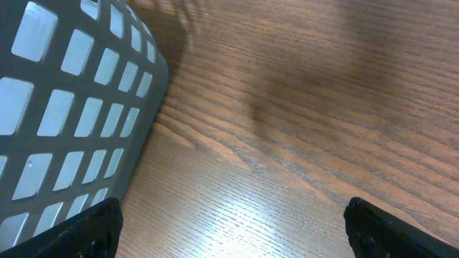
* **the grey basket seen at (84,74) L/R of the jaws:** left
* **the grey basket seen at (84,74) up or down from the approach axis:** up
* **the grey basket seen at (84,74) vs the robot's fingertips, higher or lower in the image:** higher
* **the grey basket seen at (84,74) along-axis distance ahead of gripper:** 5.3 cm
